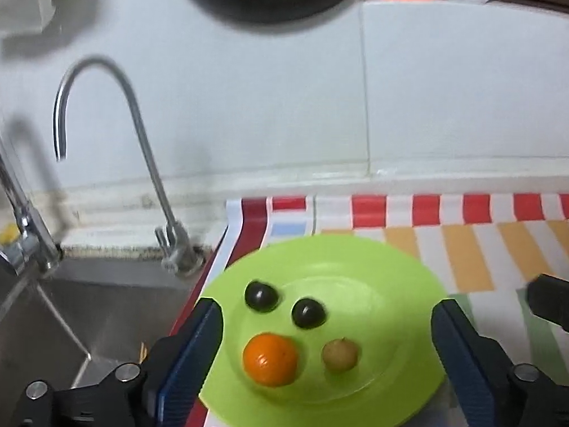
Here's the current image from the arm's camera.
Query: If you ran np.fliplr on the photo, which side would the round lime-green plastic plate at pixel (387, 417) appear on, right or left?
Result: Left
Query: Trimming one side off the image so that the round lime-green plastic plate at pixel (387, 417) stays in, which side goes, the left or right?
Result: Left
